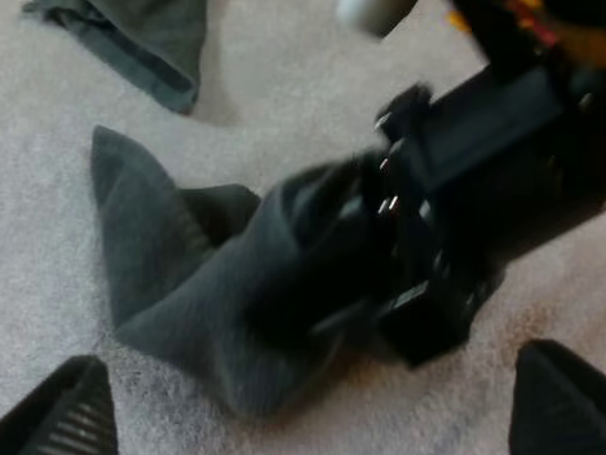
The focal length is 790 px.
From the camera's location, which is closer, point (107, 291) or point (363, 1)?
point (363, 1)

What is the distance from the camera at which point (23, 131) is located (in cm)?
53.4

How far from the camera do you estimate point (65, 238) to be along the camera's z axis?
48.7cm

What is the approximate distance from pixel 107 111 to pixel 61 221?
0.338 ft

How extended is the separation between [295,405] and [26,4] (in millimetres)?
382

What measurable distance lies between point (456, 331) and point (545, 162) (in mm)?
59

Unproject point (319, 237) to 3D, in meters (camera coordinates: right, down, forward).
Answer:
(0.006, 0.003, 0.271)

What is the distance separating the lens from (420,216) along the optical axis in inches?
9.91

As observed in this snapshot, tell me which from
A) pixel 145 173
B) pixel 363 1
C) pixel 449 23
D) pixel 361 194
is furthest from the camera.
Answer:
pixel 449 23

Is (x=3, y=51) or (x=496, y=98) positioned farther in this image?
(x=3, y=51)

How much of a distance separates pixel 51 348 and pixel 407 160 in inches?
10.65

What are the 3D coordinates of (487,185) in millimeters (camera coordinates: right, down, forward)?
(59, -13, 251)

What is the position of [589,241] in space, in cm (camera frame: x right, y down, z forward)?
(20.1, 0.9, 56.2)

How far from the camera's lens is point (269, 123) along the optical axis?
579mm

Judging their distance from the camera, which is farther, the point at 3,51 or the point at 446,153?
the point at 3,51

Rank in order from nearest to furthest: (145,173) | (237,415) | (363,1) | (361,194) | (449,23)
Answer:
(363,1)
(361,194)
(237,415)
(145,173)
(449,23)

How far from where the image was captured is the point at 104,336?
451mm

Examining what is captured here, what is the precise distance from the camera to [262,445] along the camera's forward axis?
42.8cm

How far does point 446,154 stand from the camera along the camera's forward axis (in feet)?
0.828

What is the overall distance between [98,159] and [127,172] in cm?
2.9

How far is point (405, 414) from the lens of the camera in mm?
454

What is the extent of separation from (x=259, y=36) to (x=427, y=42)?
0.478ft

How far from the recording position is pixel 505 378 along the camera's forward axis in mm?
480
